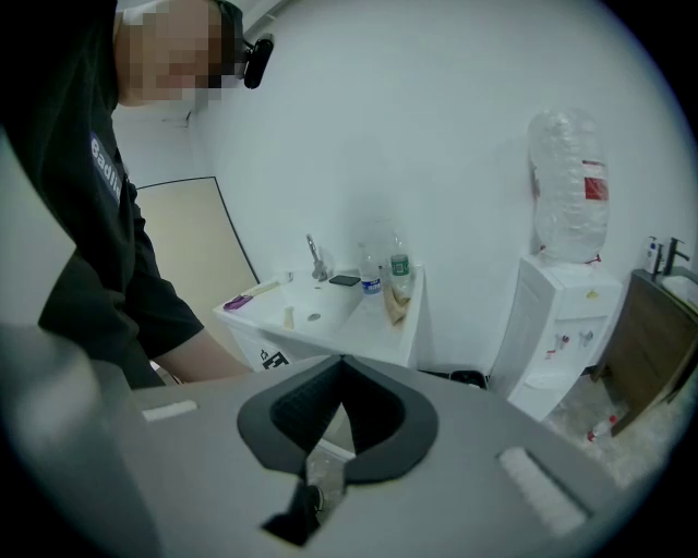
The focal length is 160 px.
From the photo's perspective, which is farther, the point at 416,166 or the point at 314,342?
the point at 416,166

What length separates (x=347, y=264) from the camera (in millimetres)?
861

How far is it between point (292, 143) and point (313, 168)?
0.677 ft

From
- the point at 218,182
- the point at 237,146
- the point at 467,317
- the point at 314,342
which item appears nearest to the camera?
the point at 314,342

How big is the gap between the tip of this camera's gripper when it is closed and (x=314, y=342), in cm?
37.2

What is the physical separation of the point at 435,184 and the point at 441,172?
0.05 meters

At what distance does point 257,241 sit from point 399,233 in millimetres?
1000

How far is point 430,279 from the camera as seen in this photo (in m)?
0.70

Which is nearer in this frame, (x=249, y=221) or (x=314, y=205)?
(x=314, y=205)

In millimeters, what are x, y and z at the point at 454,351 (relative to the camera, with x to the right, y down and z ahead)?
(597, 428, 779)

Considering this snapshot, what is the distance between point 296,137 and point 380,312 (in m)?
0.93

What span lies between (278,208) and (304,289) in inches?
20.28

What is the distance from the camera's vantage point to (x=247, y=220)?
1.10 metres

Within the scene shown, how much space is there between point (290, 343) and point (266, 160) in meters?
1.02

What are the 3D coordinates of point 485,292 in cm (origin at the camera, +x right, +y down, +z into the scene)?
(60.8, 7.7, 59.8)

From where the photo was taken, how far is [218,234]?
110.1 centimetres

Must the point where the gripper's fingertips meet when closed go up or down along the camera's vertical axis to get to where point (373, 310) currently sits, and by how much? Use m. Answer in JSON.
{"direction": "down", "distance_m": 0.062}

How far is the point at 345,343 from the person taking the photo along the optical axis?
16.47 inches

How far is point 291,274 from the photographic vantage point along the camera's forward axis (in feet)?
3.48

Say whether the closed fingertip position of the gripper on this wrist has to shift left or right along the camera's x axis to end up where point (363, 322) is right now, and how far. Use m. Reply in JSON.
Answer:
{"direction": "right", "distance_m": 0.057}

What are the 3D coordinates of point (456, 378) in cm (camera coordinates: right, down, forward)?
(63.4, 60.4, 76.3)

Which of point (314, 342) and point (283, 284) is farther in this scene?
point (283, 284)

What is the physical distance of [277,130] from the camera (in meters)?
0.71

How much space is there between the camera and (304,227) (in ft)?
2.91

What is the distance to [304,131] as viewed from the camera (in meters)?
0.66

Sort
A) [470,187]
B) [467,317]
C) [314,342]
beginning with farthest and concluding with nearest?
[467,317], [470,187], [314,342]

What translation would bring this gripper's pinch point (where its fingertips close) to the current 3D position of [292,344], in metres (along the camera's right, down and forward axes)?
(-0.169, 0.172, 0.386)
